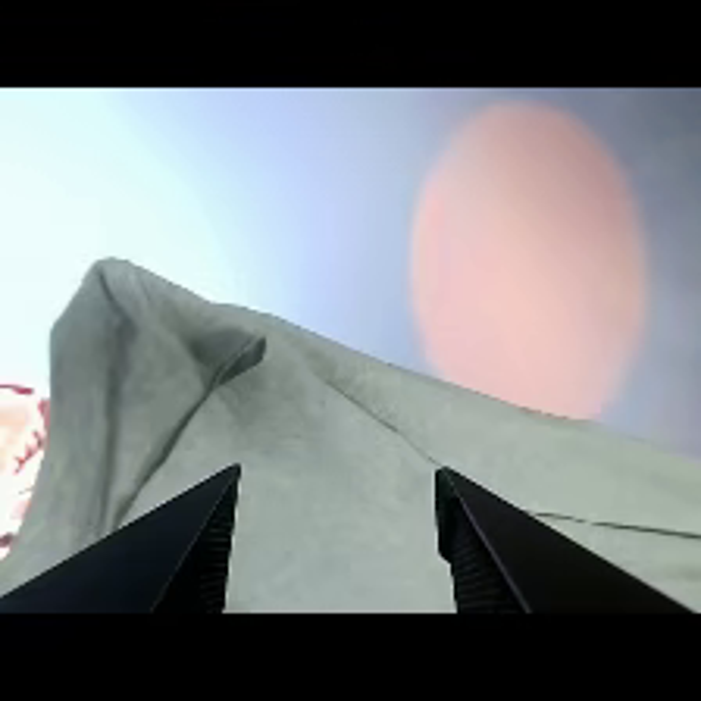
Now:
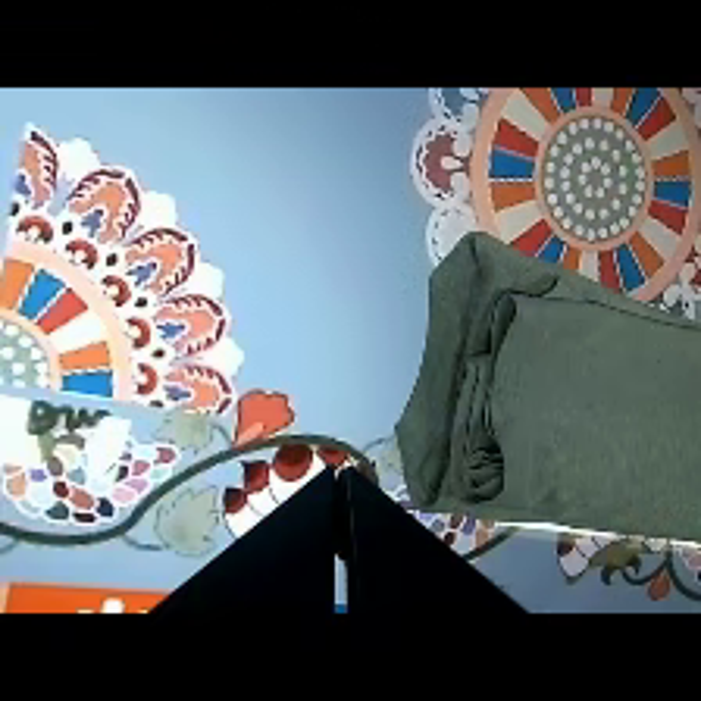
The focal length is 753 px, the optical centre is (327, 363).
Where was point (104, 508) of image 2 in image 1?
out of view
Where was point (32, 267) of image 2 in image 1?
out of view
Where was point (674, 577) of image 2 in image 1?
out of view
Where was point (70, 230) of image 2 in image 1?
out of view
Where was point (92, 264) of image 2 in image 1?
out of view
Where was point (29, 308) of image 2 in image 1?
out of view
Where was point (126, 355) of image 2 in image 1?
out of view
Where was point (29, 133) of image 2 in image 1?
out of view
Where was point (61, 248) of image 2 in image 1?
out of view
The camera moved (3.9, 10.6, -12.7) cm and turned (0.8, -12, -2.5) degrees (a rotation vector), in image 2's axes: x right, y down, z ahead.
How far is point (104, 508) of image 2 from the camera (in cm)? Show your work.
Match in image 1: out of view, so can't triangulate
Depth ~ 48.7 cm
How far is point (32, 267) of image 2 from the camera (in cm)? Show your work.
Match in image 1: out of view, so can't triangulate
Depth ~ 46.7 cm
